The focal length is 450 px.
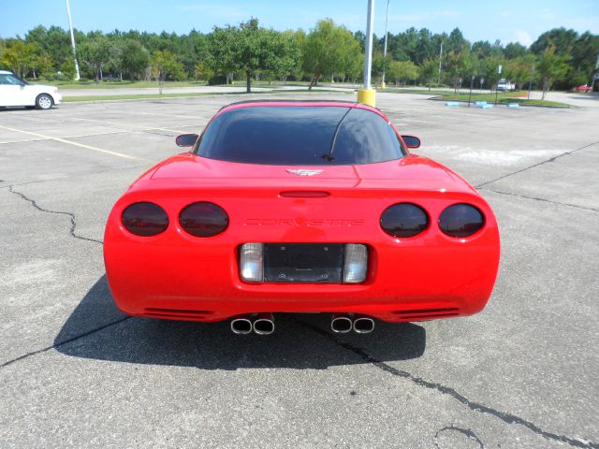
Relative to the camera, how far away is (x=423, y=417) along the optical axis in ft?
7.04

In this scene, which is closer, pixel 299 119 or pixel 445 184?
pixel 445 184

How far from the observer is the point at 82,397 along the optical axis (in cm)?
226

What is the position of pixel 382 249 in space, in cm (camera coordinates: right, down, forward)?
(39, 12, 213)

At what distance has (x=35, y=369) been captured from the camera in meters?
2.46

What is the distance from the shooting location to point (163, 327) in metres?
2.90

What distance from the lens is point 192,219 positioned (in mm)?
2148

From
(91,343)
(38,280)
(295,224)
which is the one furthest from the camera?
(38,280)

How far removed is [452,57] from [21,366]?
58.3 m

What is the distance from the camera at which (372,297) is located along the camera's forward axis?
2207 mm

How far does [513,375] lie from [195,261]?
6.00 feet

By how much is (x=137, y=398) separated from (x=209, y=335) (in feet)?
2.10

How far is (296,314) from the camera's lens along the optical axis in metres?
3.01

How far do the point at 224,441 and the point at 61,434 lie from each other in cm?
73

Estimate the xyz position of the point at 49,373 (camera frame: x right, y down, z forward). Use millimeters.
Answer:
(-1351, 805, 2432)

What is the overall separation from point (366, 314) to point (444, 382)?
1.96 feet

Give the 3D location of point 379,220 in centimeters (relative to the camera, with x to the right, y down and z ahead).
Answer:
(38, -2, 213)

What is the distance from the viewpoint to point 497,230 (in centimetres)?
225

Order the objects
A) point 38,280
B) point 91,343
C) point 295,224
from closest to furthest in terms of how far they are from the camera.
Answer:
point 295,224, point 91,343, point 38,280

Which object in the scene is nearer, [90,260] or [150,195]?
[150,195]

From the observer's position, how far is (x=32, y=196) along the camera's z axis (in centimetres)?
610

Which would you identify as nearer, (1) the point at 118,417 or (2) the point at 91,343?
(1) the point at 118,417

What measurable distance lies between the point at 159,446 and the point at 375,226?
4.49 ft
